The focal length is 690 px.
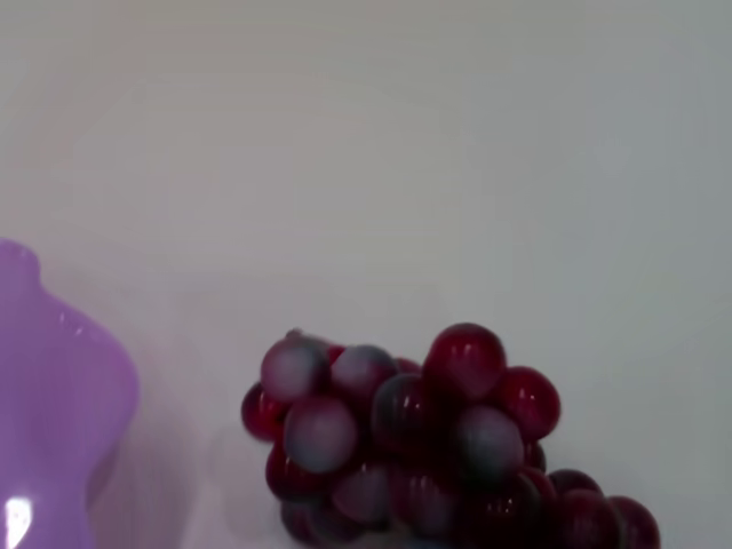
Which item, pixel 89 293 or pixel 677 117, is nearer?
pixel 89 293

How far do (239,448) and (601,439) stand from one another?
0.117m

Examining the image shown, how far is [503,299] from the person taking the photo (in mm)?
264

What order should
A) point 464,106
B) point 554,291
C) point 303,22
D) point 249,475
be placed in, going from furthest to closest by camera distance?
1. point 303,22
2. point 464,106
3. point 554,291
4. point 249,475

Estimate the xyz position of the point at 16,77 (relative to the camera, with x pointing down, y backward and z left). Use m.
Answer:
(-0.116, -0.406, 0.208)

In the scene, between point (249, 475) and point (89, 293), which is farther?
point (89, 293)

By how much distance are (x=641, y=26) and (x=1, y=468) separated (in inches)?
14.42

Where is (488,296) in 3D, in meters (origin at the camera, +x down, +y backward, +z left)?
(0.008, -0.265, -0.044)

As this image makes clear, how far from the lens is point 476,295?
0.266 meters

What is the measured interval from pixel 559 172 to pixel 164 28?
26.5cm

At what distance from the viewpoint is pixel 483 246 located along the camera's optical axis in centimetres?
28.3

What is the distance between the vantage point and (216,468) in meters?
0.226

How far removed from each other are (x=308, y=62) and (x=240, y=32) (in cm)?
5.7

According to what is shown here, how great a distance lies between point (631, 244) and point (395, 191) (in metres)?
0.102

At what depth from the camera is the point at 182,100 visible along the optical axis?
375mm

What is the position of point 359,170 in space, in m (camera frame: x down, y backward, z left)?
(-0.049, -0.322, 0.007)

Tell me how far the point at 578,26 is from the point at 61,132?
0.933 feet

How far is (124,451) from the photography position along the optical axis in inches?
9.19

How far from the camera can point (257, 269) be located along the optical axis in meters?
0.285

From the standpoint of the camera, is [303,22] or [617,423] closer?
[617,423]

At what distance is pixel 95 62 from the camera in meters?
0.409

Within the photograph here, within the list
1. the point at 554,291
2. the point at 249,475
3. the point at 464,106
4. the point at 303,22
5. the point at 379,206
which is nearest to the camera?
the point at 249,475

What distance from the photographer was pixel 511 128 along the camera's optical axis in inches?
13.12
